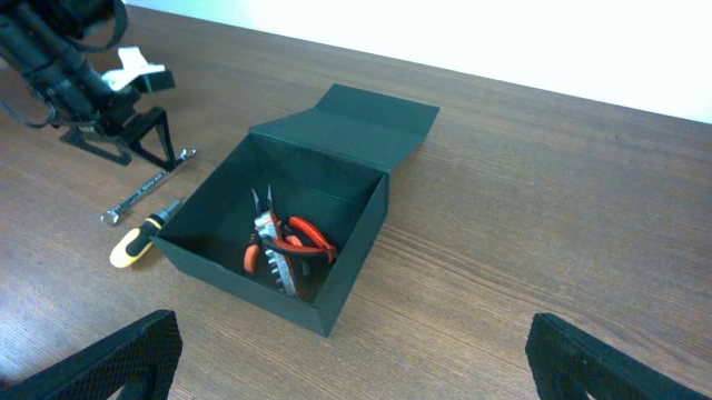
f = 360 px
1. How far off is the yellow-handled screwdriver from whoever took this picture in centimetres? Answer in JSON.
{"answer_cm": 43.8}
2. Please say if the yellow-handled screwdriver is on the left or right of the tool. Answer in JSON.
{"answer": "left"}
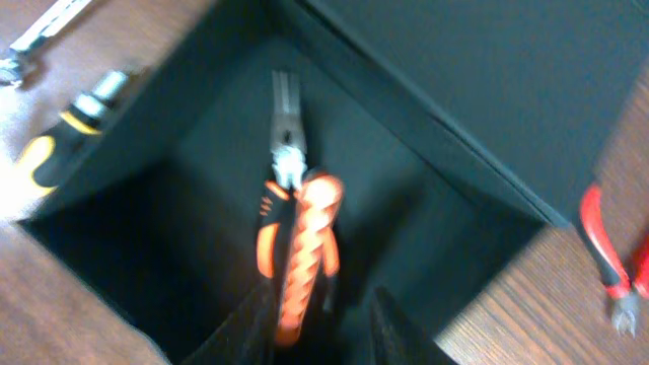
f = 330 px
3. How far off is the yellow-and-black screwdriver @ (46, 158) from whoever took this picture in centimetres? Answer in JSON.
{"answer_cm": 22.3}
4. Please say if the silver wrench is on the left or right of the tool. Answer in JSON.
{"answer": "left"}
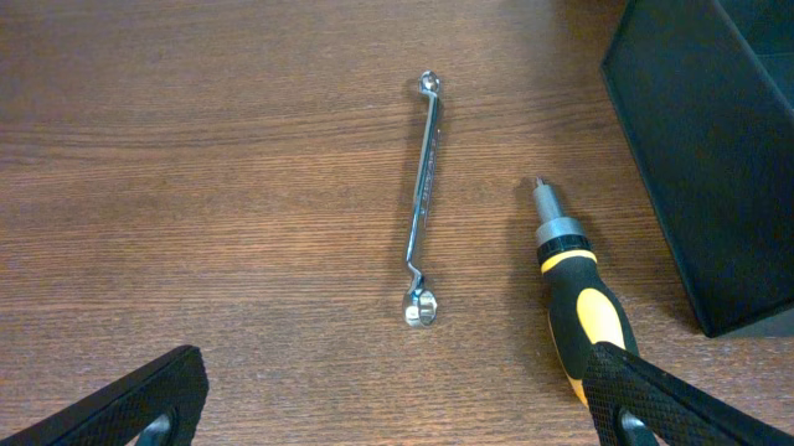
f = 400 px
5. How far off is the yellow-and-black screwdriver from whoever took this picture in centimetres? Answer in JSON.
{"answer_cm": 15.8}
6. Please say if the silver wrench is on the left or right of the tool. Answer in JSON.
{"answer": "right"}
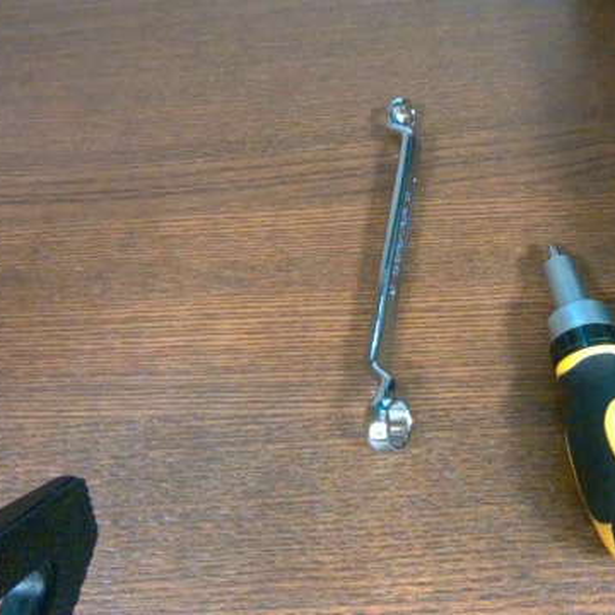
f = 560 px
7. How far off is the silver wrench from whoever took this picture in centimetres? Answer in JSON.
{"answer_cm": 19.3}
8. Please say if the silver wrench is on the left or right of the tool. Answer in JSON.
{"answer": "right"}
